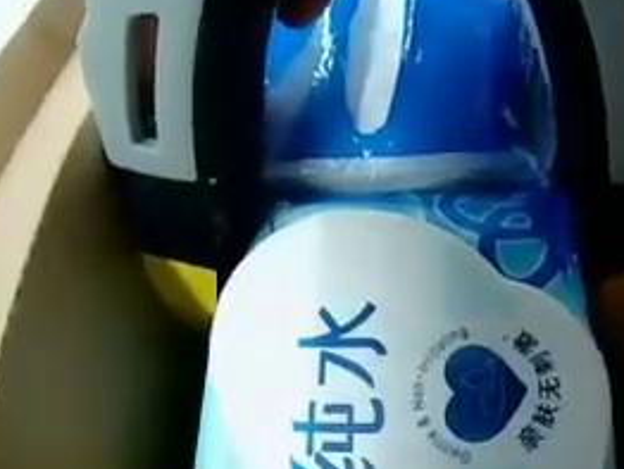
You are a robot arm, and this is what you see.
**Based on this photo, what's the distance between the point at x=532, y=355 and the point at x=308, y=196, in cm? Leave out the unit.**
6.1

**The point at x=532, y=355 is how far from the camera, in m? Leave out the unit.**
0.083

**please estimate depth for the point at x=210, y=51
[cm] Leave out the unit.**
8.2

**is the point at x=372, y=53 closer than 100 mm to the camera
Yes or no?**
no

